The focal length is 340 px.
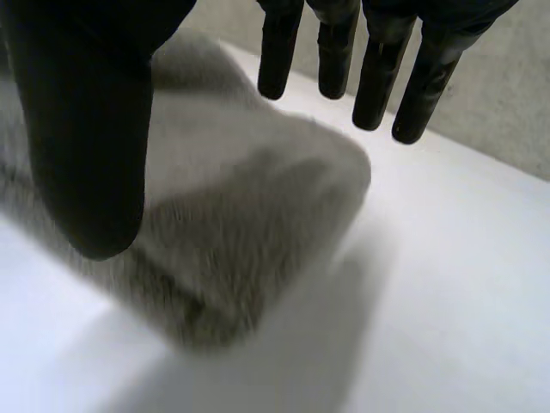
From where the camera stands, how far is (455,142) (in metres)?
0.601

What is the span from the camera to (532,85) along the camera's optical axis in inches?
20.84

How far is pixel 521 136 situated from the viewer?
0.558m

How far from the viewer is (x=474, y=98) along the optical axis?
1.881 ft

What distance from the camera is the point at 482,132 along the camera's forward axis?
583 millimetres

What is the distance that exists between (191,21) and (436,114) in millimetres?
601

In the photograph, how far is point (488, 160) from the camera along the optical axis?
57.1 centimetres

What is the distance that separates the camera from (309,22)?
671 mm

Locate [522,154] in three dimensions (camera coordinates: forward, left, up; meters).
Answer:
(0.565, -0.422, 0.083)

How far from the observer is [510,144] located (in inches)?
22.41

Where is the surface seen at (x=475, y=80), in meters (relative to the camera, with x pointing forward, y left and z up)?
(0.564, -0.342, 0.207)

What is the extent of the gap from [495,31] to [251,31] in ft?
1.516

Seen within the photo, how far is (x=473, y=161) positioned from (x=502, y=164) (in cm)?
6.6

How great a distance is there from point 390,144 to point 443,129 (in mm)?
165

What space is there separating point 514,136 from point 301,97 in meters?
0.364

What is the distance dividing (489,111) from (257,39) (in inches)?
18.92

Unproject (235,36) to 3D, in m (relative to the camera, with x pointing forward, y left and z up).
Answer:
(0.762, 0.082, 0.378)

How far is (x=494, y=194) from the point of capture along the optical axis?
48.2 cm

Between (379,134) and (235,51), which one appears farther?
(235,51)
